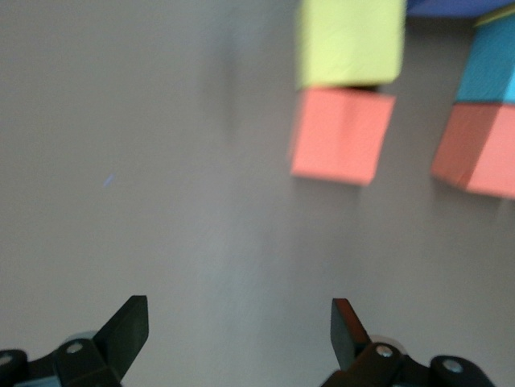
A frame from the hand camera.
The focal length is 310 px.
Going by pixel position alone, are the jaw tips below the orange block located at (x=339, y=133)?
Yes.

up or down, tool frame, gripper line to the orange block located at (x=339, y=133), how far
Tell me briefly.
It's 0.101 meters up.

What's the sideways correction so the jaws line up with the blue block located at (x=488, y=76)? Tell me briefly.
About 0.181 meters to the right.

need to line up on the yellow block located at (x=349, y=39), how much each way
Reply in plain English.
0.070 meters to the right and 0.162 meters up to line up with the yellow block located at (x=349, y=39).

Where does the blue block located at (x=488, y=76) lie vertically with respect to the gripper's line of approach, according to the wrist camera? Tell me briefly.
Should be 0.146 meters up.

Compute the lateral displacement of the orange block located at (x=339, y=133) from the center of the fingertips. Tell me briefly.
0.065 meters to the right, approximately.

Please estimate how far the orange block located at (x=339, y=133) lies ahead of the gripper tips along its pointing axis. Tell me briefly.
Still 0.063 meters.

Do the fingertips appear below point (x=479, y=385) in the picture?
No.

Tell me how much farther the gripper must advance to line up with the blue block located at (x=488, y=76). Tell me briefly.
About 0.080 meters along the axis.

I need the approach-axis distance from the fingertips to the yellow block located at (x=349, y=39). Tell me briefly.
0.056 meters more.

